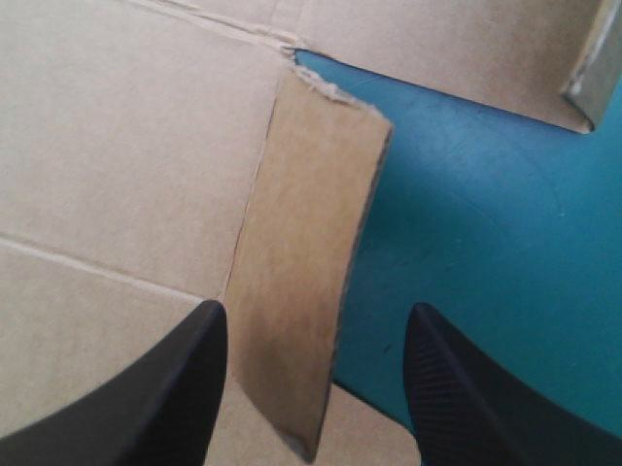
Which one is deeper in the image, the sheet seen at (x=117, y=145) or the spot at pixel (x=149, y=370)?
Probably the sheet seen at (x=117, y=145).
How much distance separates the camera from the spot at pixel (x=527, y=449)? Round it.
6 cm, roughly.
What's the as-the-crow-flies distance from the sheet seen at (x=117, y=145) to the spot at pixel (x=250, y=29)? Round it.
About 7 cm.
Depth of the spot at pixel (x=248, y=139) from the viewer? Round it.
Looks like 17 cm.
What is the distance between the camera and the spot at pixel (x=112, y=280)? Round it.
Maybe 19 cm.
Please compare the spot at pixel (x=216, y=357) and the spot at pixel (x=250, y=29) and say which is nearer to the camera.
The spot at pixel (x=216, y=357) is nearer the lens.
